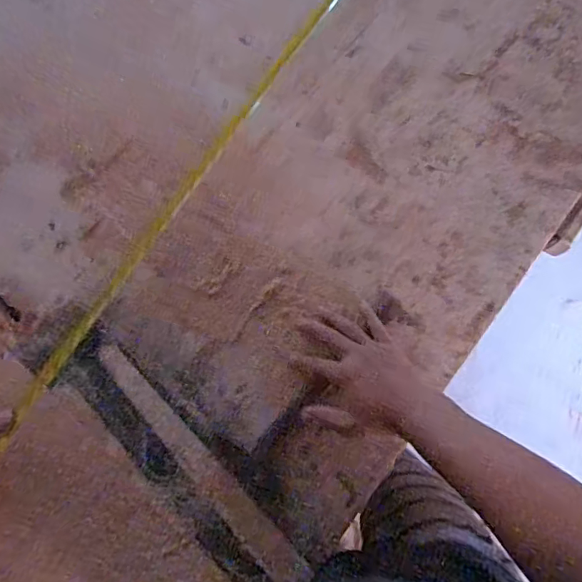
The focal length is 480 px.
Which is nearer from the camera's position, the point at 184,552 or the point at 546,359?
the point at 184,552

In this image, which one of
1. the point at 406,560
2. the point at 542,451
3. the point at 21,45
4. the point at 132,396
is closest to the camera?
the point at 406,560

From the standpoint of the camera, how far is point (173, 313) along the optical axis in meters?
0.654

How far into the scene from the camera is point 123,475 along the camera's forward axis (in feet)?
2.017

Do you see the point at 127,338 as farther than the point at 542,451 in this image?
No

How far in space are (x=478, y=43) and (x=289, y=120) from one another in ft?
1.047

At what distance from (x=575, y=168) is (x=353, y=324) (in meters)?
0.398

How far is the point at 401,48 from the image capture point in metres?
0.716

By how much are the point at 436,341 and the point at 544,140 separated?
0.346 m

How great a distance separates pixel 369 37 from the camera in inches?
28.50

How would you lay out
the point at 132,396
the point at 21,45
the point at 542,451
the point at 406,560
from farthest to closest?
the point at 542,451 → the point at 21,45 → the point at 132,396 → the point at 406,560

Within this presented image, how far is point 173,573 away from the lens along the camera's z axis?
58.3 cm

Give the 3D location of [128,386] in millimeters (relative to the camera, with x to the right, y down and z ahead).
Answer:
(-207, 118, 639)

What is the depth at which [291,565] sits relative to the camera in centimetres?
58.1

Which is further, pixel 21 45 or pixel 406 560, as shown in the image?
pixel 21 45

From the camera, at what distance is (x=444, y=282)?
0.645 metres

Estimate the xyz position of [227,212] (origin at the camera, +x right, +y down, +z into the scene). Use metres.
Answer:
(-0.089, -0.113, 0.671)

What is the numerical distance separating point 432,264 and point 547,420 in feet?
2.951

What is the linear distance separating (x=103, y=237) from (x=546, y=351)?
3.900ft

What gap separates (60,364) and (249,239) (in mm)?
285

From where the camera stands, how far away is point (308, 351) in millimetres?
617

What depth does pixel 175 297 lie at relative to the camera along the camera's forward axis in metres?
0.657

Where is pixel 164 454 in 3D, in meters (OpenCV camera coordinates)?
(-0.153, 0.194, 0.619)
